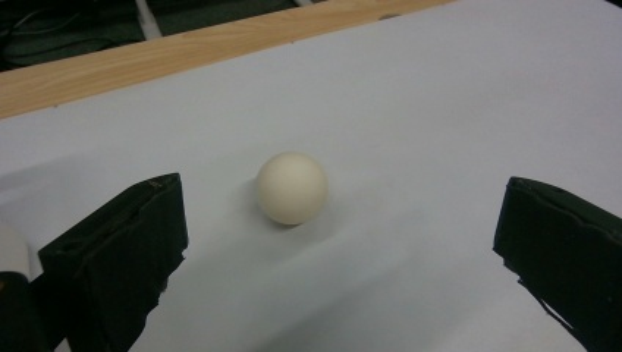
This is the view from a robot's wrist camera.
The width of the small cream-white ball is 1.5 inches.
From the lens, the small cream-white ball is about 6.4 inches away.
